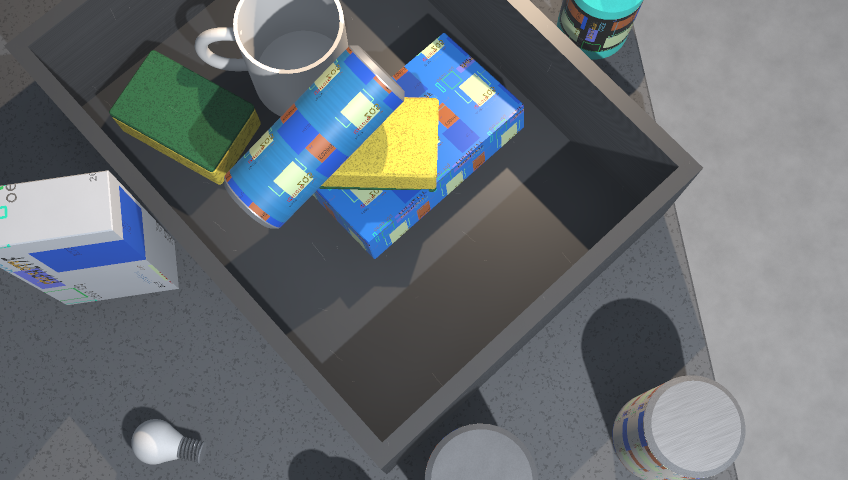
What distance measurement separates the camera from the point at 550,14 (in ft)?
2.852

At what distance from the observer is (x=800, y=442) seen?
1.595 metres

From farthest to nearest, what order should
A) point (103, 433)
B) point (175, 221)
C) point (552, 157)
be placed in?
point (552, 157) > point (103, 433) > point (175, 221)

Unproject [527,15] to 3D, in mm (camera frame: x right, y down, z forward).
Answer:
(74, -161, 738)

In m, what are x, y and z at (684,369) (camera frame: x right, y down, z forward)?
(0.202, 0.100, 0.795)

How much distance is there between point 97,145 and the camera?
0.712 meters

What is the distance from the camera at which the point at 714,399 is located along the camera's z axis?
0.668 m

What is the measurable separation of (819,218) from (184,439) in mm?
1253

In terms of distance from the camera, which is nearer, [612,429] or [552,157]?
[612,429]

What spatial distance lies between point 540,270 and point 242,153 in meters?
0.258

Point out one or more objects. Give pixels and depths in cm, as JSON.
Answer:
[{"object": "bulb", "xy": [164, 444], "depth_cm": 75.1}, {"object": "can", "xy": [313, 138], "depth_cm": 69.0}]

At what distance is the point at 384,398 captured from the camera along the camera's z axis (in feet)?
2.578

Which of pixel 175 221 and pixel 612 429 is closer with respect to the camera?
pixel 175 221

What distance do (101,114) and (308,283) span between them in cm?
22.4

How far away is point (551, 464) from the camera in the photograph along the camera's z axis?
0.777 m

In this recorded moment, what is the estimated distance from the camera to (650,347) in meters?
0.799

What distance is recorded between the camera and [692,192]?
169.5cm

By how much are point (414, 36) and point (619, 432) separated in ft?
1.190
